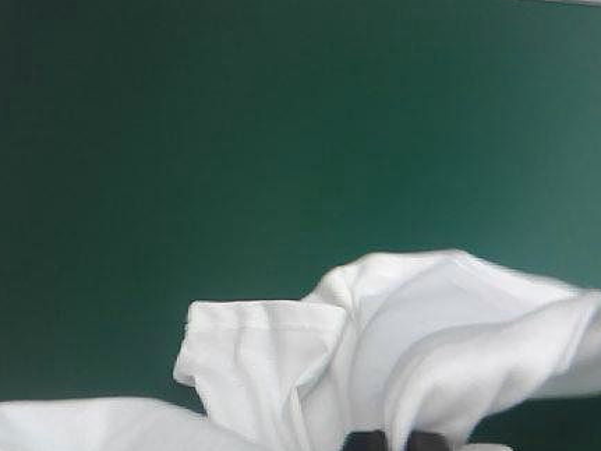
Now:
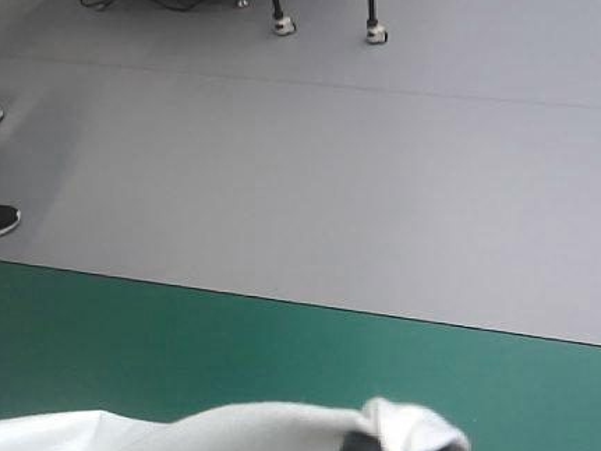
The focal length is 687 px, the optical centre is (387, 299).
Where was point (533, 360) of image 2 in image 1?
out of view
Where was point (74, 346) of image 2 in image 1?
[292, 50]
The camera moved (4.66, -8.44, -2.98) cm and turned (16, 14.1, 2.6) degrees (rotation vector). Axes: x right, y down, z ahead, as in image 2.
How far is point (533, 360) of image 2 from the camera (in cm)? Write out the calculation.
Same point in image 1: out of view, so can't triangulate
Depth ~ 62.3 cm
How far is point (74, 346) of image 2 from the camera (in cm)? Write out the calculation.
Same point in image 1: (292, 50)
Lens distortion: small
Without the rotation = (292, 50) rotated by (-16, -14.1, -2.6) degrees = (113, 252)
Shift in y = 252 - 346 = -94 px
Pixels from centre = 252 - 299 = -47 px
Depth = (focal length * move down - pixels from centre * move ahead) / shift = (687 * (-8.44) - (-47) * (-2.98)) / (-94) = (-5798.28 - 140.06) / (-94) = -5938.34 / (-94) = 63.2 cm
